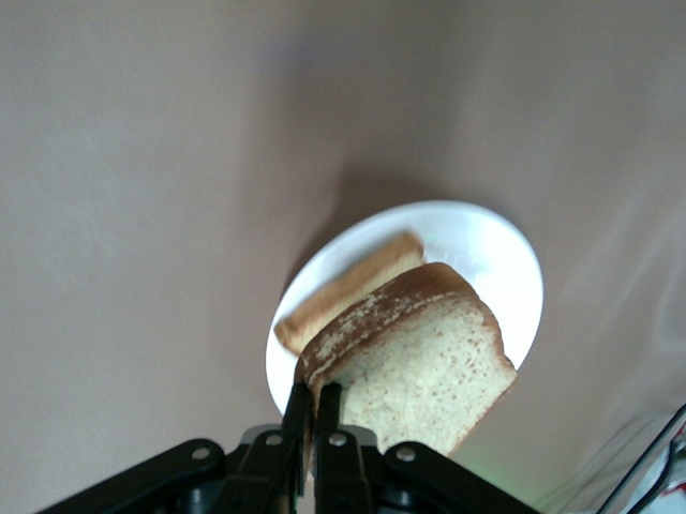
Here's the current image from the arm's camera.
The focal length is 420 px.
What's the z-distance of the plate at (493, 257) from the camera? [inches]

12.3

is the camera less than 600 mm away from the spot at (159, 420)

Yes.

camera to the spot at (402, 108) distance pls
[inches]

10.6

